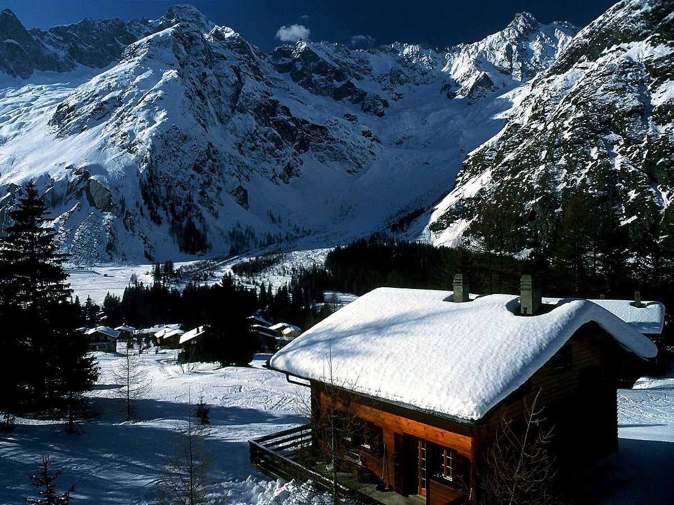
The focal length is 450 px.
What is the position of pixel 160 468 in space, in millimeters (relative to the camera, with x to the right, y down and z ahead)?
(-6573, 8036, 16625)

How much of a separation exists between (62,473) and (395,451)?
38.8 ft

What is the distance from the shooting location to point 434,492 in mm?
12156

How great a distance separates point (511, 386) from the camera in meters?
10.3

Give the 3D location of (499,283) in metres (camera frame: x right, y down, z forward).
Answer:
(15.83, 3.03, 43.50)

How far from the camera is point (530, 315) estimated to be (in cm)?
1308

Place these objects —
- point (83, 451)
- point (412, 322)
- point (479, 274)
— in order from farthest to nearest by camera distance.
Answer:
point (479, 274), point (83, 451), point (412, 322)

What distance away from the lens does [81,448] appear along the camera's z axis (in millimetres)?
18672

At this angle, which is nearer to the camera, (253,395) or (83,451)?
(83,451)

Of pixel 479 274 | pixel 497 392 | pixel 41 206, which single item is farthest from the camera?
pixel 479 274

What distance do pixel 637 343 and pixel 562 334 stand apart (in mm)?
3664

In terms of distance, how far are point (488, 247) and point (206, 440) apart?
31.8 meters

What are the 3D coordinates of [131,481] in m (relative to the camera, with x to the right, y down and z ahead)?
(-7.09, 7.93, 15.44)

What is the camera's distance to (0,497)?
13852 mm

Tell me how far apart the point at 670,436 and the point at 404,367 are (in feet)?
45.9

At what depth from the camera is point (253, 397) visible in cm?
3033

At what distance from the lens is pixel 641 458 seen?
15.8 meters

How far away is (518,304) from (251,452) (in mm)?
10601

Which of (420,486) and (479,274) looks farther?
(479,274)

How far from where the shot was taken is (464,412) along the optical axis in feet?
32.7

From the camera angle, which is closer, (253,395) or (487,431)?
(487,431)

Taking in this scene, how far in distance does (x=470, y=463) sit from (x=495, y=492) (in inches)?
84.2

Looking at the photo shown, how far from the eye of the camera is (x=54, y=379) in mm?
22750
